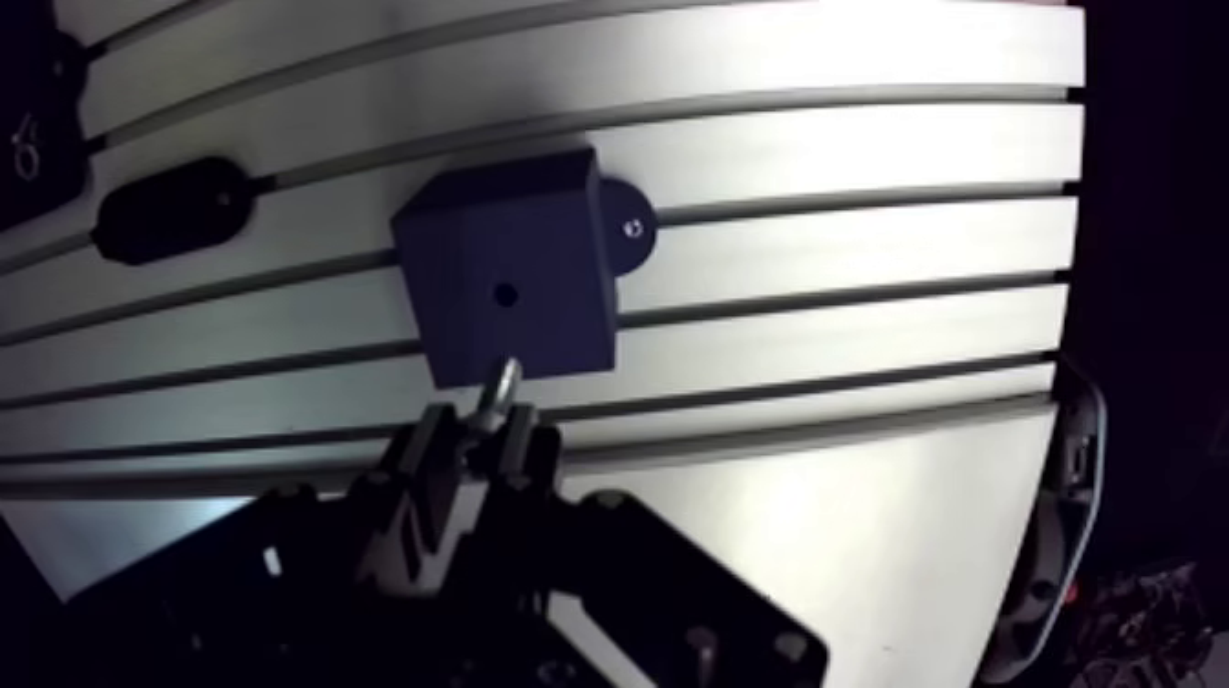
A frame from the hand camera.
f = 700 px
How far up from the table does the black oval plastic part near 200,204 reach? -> 1.8cm
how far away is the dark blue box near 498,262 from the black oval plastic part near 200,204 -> 17.6cm
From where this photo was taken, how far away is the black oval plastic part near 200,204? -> 30.3cm
